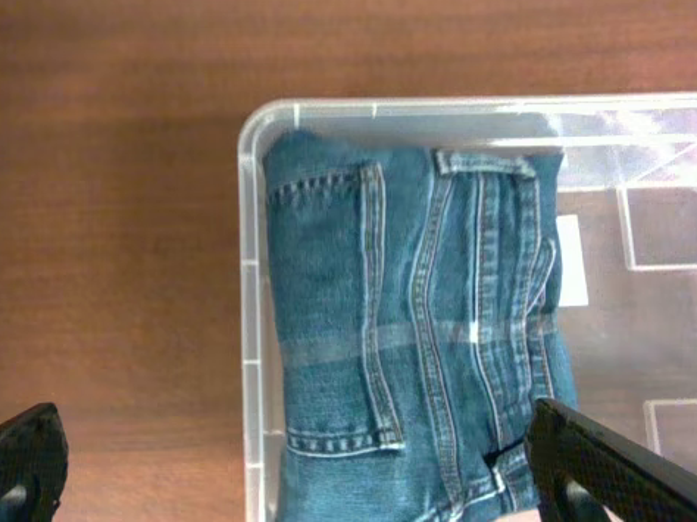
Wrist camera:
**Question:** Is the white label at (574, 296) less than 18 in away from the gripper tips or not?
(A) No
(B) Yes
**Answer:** (B) Yes

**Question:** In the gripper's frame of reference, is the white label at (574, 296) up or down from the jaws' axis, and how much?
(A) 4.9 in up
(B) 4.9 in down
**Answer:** (B) 4.9 in down

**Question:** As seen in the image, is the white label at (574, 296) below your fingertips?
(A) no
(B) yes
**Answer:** (A) no

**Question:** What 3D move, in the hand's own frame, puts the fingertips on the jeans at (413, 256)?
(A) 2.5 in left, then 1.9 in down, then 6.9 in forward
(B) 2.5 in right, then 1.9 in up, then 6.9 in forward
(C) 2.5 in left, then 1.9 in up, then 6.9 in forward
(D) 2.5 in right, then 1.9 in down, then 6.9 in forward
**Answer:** (D) 2.5 in right, then 1.9 in down, then 6.9 in forward

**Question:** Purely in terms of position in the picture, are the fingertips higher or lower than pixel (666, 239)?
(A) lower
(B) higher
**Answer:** (A) lower

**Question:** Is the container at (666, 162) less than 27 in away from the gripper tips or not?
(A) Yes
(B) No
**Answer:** (A) Yes

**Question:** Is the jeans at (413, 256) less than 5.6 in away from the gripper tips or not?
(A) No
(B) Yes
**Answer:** (A) No

